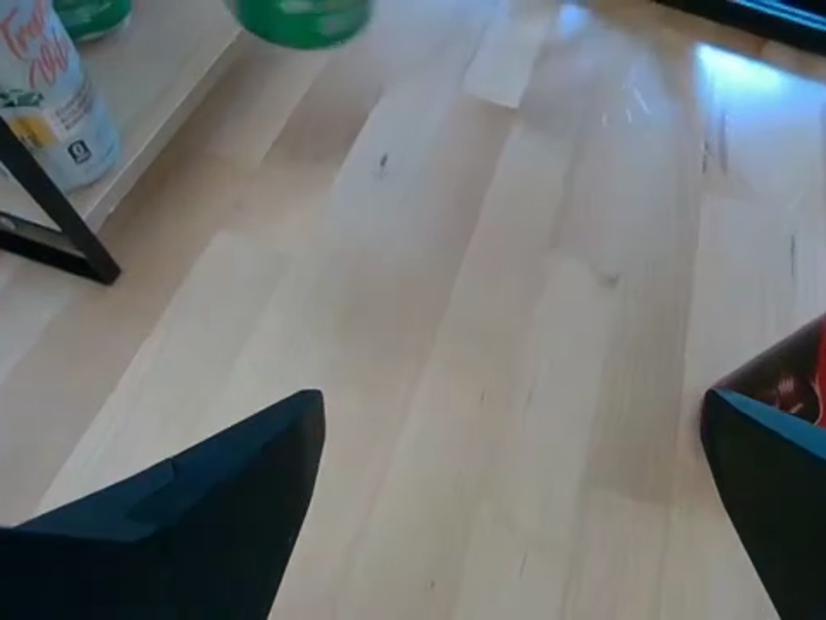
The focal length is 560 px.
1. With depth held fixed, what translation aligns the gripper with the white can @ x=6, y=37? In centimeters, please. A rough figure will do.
That's 17 centimetres left and 8 centimetres up.
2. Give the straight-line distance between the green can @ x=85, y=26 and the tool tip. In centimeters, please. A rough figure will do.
Around 32 centimetres to the green can @ x=85, y=26.
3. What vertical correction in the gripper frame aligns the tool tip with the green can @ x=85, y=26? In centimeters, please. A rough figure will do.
Go 10 centimetres up.
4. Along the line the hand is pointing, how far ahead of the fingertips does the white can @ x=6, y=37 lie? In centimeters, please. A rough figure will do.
Still 12 centimetres.
